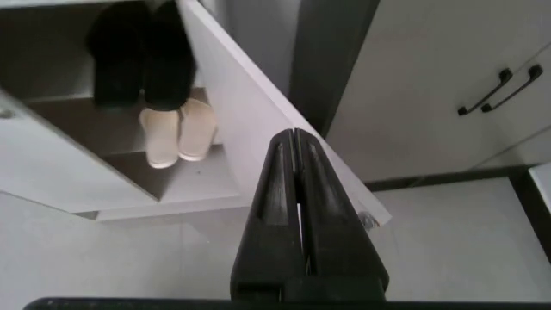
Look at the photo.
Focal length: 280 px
- straight-line distance the surface at (78,40) to the door located at (241,95): 47 cm.
- viewer distance to the door located at (241,95): 26 cm.
- the surface at (78,40) range from camera: 53 cm.
- camera range to the surface at (25,54): 52 cm.
- spatial distance the surface at (189,163) to the surface at (149,89): 46 cm.
